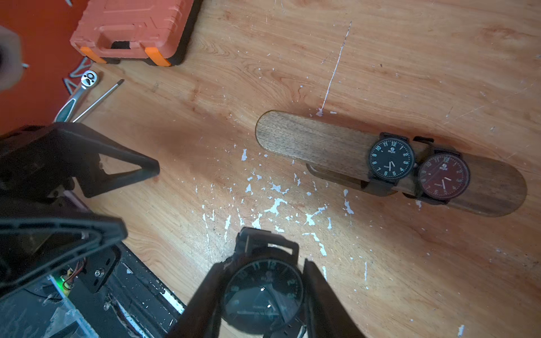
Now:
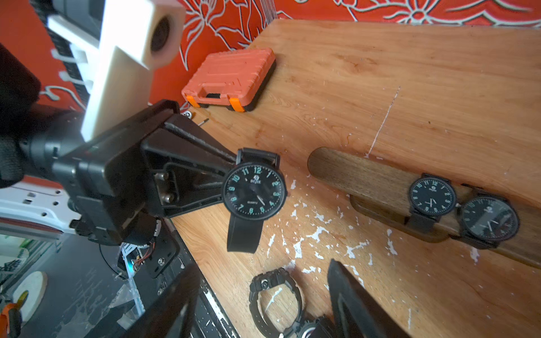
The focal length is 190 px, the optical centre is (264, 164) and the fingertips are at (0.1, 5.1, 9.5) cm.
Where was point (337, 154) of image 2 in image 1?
[289, 118]
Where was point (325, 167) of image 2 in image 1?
[276, 136]
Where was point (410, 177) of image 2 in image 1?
[368, 139]
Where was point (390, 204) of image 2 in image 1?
[348, 171]
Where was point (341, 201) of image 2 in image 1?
[297, 166]
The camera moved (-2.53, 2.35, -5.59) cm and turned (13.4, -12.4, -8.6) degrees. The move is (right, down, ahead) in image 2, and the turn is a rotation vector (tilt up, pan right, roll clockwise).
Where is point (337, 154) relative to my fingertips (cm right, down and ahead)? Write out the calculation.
Match in image 1: (289, 118)
Lens distortion: small, but non-square pixels can throw off triangulation
Depth by eye ~ 27.4 cm
Right of the camera = (x - centre x) * depth / focal length = (337 - 264) * 27.4 / 190 = 10.5 cm
Down from the camera = (y - centre y) * depth / focal length = (154 - 164) * 27.4 / 190 = -1.4 cm
Offset = (right, down, depth) - fingertips = (10.5, -1.4, 27.4) - (0.1, 5.1, 9.5) = (10.4, -6.5, 17.9) cm
If I closed now, would that point be between the fingertips? no
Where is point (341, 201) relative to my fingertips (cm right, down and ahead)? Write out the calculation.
Match in image 1: (297, 166)
Lens distortion: small, but non-square pixels can throw off triangulation
Depth by eye ~ 32.6 cm
Right of the camera ~ 13.3 cm
Down from the camera ~ 5.8 cm
Offset = (right, down, depth) - fingertips = (13.3, 5.8, 32.6) - (0.1, 5.1, 9.5) = (13.2, 0.7, 23.1) cm
If I closed now, would that point be between the fingertips? no
